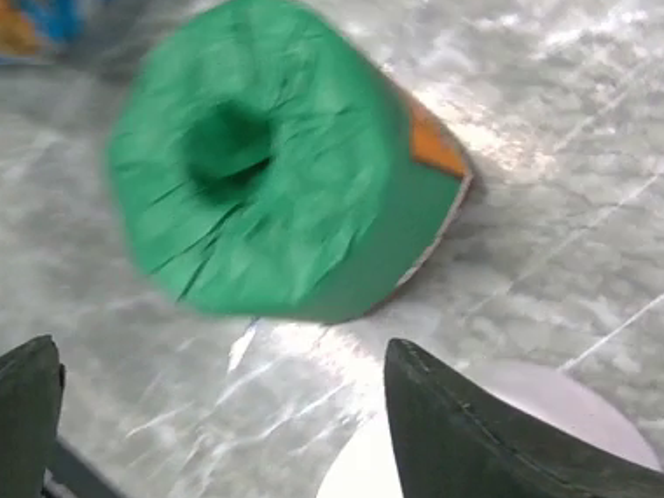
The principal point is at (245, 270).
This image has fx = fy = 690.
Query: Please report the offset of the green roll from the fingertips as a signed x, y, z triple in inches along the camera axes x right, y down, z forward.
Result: (0.8, -1.8, 2.9)
